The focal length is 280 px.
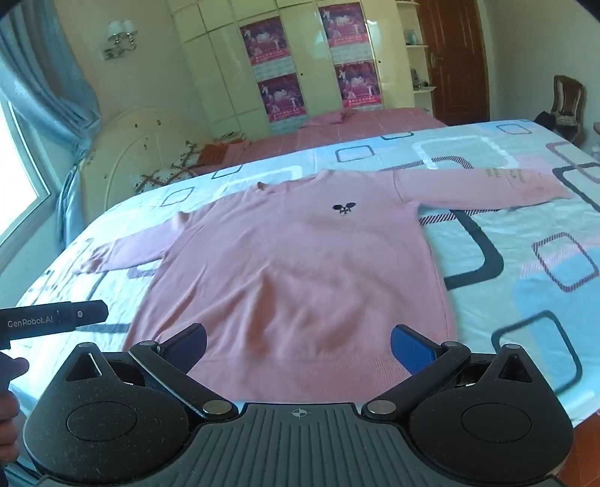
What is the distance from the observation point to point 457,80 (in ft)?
7.638

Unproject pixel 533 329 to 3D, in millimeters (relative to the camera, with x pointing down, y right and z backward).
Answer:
(77, 259, -221)

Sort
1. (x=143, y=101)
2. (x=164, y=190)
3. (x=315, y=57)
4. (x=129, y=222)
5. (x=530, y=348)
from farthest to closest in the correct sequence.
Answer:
1. (x=315, y=57)
2. (x=143, y=101)
3. (x=164, y=190)
4. (x=129, y=222)
5. (x=530, y=348)

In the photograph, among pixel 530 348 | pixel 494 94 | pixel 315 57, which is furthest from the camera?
pixel 494 94

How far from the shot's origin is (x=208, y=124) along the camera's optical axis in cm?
248.6

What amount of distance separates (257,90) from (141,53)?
1165 millimetres

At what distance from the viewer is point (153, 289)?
42.4 cm

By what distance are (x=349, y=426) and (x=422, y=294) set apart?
11.02 inches

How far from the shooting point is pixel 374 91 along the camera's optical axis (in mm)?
2208

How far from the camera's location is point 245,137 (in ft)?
8.391

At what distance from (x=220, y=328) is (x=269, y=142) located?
1.949 meters

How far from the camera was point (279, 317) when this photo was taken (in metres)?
0.323

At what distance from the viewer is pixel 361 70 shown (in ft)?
6.859

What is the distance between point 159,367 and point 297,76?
2722 millimetres

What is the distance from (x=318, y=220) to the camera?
470 mm

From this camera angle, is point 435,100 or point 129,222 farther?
point 435,100

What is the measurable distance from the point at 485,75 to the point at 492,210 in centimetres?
332.3

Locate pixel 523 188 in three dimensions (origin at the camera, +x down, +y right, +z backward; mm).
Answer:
(-141, 443, -410)

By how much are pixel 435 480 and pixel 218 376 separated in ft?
0.912

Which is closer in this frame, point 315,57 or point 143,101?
point 143,101

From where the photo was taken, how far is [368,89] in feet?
7.239

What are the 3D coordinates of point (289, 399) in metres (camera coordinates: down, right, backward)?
(0.132, -0.009, -0.242)

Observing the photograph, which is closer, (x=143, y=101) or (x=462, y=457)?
(x=462, y=457)
